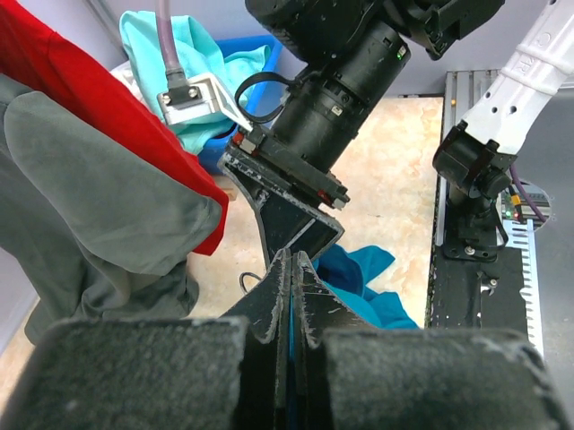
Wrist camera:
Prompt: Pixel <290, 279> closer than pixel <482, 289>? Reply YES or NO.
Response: YES

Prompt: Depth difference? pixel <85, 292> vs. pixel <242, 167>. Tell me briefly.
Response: Pixel <85, 292> is farther by 390 mm.

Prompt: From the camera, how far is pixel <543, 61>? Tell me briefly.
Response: Around 352 mm.

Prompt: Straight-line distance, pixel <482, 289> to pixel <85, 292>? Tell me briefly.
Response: ~642 mm

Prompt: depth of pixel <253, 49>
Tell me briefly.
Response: Approximately 742 mm.

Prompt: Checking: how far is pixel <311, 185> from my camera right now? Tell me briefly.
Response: Estimated at 250 mm.

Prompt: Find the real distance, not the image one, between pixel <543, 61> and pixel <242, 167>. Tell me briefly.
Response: ~339 mm

